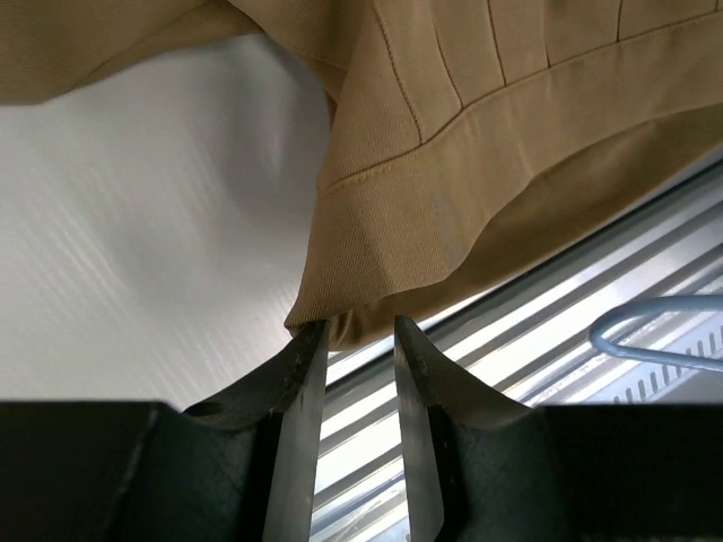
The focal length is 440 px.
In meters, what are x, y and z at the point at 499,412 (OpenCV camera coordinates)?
(0.022, 0.022, 0.071)

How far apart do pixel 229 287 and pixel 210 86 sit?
0.276 feet

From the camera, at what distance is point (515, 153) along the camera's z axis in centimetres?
19.5

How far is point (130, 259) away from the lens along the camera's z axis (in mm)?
182

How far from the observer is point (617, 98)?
0.704ft

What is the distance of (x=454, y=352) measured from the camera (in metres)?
0.251

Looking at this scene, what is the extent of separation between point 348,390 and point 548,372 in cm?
13.1

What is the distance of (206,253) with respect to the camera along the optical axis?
0.627ft

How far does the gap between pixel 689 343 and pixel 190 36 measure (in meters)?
0.360

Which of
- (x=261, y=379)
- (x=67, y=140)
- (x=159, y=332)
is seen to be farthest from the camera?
(x=159, y=332)

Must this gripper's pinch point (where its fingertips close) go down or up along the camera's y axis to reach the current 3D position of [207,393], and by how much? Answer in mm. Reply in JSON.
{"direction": "down", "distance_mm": 38}

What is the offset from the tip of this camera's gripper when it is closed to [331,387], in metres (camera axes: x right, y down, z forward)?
(-0.016, 0.042, 0.085)

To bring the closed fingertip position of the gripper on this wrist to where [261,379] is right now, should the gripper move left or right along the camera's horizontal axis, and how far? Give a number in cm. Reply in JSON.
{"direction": "left", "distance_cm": 1.9}

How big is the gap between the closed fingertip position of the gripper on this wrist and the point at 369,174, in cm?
5.1

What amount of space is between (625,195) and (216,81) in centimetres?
21.2

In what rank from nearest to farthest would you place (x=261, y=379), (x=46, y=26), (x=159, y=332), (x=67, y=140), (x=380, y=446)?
1. (x=261, y=379)
2. (x=46, y=26)
3. (x=67, y=140)
4. (x=159, y=332)
5. (x=380, y=446)

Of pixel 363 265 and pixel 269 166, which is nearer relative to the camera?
pixel 363 265

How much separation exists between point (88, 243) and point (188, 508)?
168 mm

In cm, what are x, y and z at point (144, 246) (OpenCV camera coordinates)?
(-9.2, -1.2, 18.2)

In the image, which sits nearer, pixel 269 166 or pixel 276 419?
pixel 276 419

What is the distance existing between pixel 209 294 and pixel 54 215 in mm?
66

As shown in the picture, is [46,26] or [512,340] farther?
[512,340]

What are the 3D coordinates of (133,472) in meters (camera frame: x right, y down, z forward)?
(-0.017, 0.014, 0.032)

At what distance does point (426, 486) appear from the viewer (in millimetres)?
72

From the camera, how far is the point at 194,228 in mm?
187

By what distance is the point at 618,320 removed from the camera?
0.938 feet

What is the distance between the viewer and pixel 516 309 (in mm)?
260
